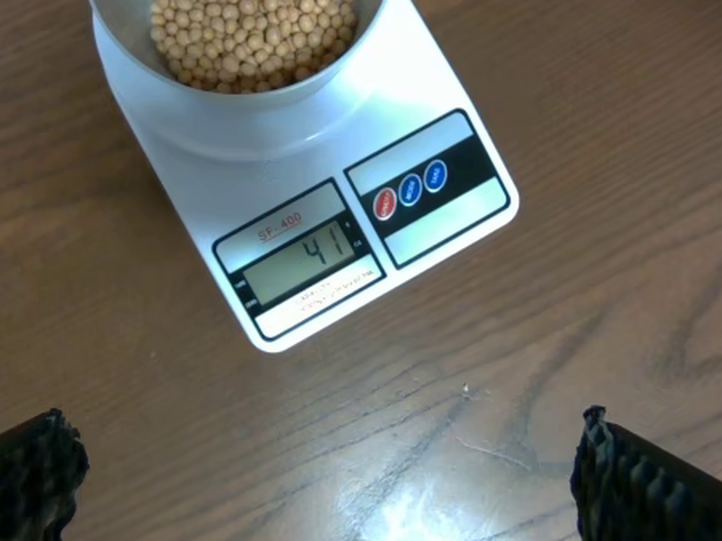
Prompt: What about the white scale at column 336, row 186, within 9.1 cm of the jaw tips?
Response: nope

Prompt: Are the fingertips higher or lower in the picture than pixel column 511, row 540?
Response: higher

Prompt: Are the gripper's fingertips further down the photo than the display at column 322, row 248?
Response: yep

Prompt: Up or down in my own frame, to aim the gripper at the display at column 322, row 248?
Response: down

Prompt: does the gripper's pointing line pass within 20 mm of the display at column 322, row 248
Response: nope

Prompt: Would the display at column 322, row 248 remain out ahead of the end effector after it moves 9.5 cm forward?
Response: yep

